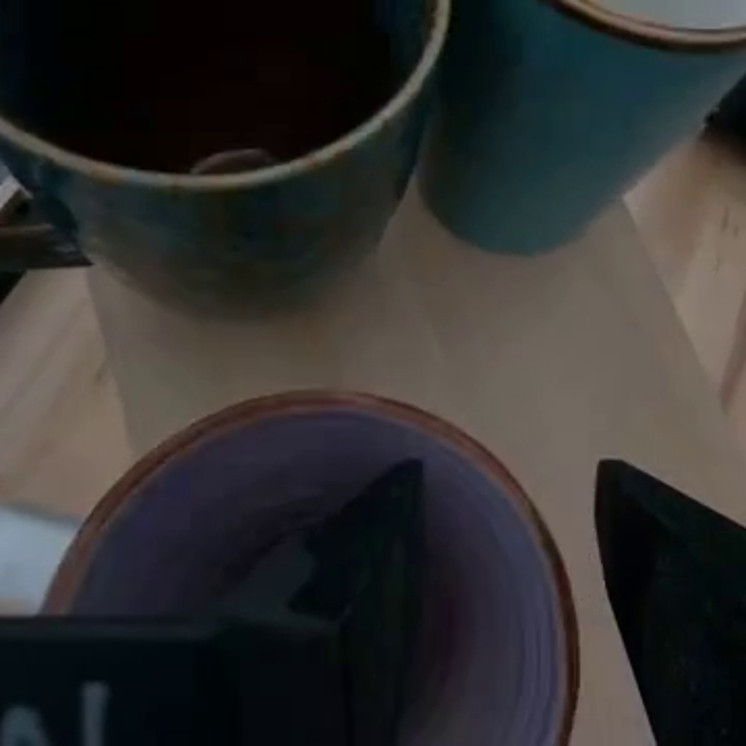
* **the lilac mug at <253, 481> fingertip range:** 2 inches.
